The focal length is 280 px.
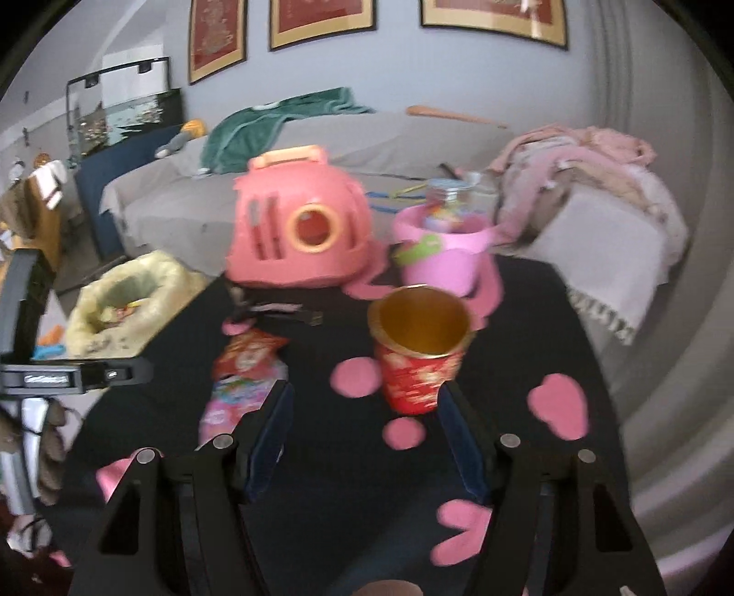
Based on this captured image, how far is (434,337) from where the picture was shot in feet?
0.713

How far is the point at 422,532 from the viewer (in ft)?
0.447

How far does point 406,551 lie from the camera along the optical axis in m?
0.126

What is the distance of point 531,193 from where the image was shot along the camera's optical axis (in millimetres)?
482

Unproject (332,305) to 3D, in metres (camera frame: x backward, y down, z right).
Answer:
(-0.330, -0.007, -0.038)

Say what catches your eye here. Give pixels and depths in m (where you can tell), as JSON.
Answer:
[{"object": "cup", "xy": [420, 353]}, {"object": "bag", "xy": [128, 307]}, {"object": "grey sofa", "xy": [183, 201], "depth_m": 1.032}]

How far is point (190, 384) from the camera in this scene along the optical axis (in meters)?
0.237

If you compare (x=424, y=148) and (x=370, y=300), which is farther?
(x=424, y=148)

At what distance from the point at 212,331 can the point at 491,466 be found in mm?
322

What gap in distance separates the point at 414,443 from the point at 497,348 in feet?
0.441

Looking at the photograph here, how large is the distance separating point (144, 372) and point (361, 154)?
1.199 meters

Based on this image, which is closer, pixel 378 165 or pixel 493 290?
pixel 493 290

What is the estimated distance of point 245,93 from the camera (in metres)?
1.315

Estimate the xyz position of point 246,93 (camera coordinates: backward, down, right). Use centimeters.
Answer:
(-131.4, -142.4, -77.4)

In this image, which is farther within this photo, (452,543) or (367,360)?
(367,360)

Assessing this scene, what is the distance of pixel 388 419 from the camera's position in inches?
8.27

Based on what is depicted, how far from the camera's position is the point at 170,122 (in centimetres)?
149.6

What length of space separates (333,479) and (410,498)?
0.180ft
